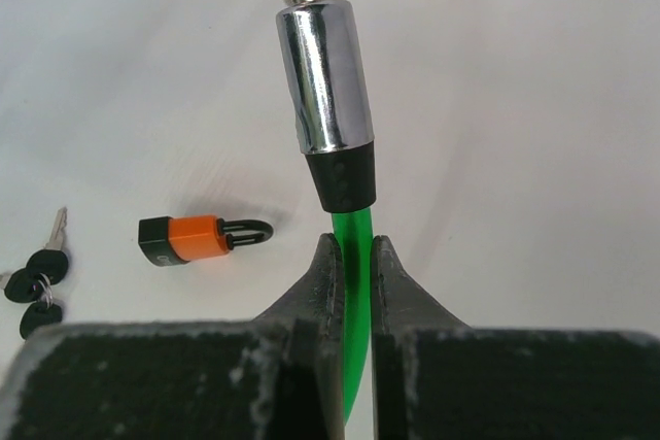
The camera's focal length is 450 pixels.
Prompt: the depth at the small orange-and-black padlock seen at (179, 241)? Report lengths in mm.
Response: That's 248 mm.

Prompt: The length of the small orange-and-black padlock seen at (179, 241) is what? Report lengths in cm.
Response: I'd say 7.4 cm.

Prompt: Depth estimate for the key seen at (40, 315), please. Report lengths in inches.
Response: It's 10.5 in away.

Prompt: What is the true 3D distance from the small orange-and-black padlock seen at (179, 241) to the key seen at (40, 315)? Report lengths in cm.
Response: About 10.8 cm apart.

